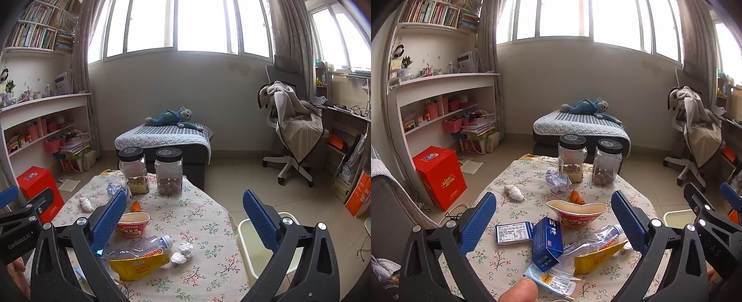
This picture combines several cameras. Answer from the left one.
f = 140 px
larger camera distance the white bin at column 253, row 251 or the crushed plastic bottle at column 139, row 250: The white bin
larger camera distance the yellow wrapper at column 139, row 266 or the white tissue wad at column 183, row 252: The white tissue wad
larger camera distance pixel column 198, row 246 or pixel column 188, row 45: Pixel column 188, row 45
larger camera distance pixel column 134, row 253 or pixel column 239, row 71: Pixel column 239, row 71
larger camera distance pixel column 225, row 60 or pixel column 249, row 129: Pixel column 249, row 129
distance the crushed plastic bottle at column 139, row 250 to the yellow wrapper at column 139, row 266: 40 mm
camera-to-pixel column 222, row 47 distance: 1104 mm
